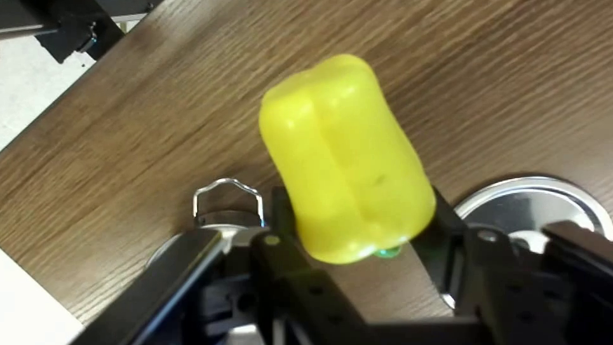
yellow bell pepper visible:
YES
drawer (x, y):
No drawer visible
